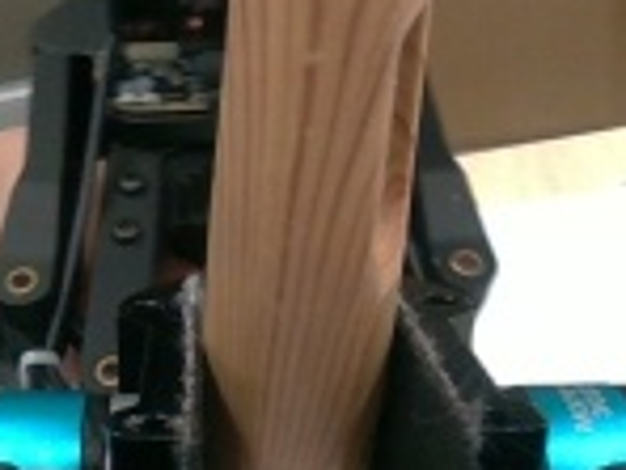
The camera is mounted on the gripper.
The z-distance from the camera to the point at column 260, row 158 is eighty-three millimetres.
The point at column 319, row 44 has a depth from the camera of seventy-eight millimetres.
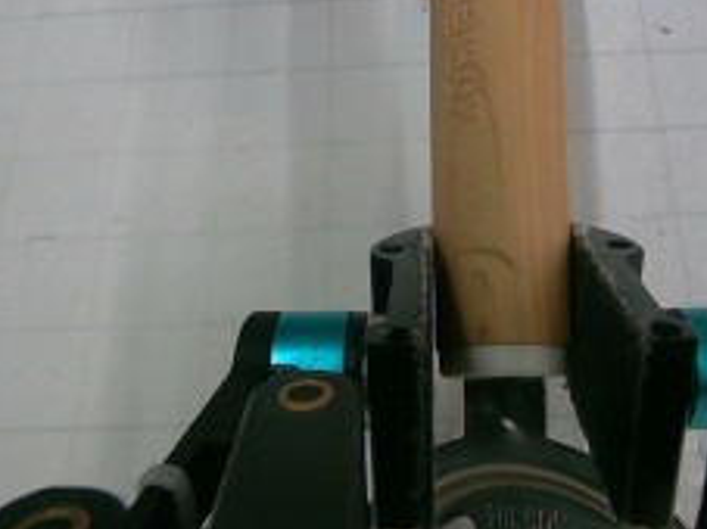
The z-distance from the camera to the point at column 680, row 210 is one hundred thirty millimetres.
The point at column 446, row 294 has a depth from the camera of eighty-eight millimetres.
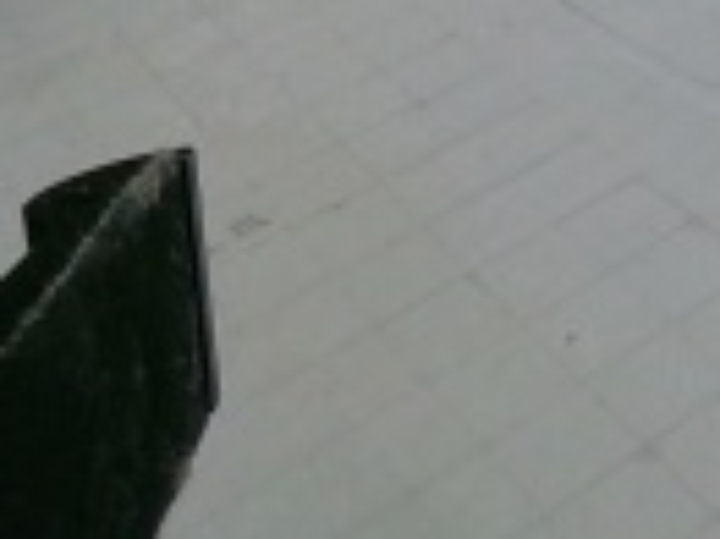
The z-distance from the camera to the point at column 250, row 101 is three hundred fourteen millimetres.
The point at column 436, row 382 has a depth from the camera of two hundred thirty-seven millimetres.
